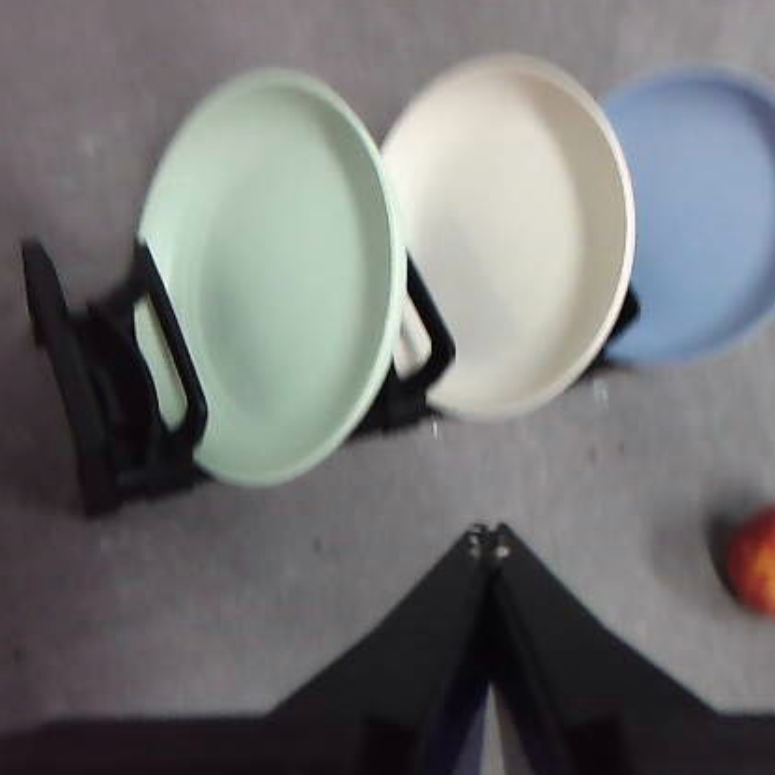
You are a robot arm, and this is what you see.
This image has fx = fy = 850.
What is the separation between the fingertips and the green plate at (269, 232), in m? Estimated at 0.341 m.
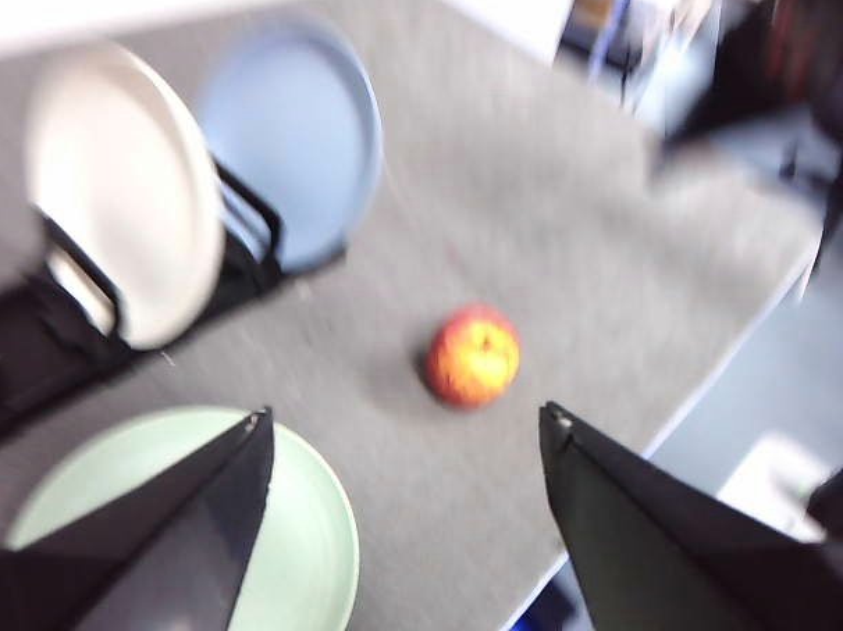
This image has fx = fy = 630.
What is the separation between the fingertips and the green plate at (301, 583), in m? Estimated at 0.308 m.
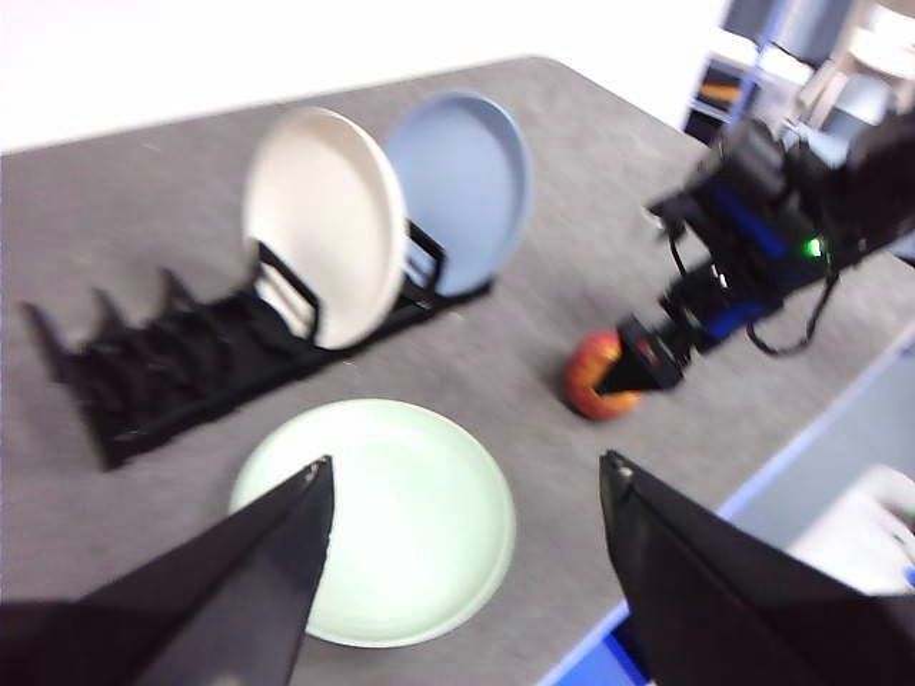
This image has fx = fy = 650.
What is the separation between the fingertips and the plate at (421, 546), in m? Estimated at 0.368 m.
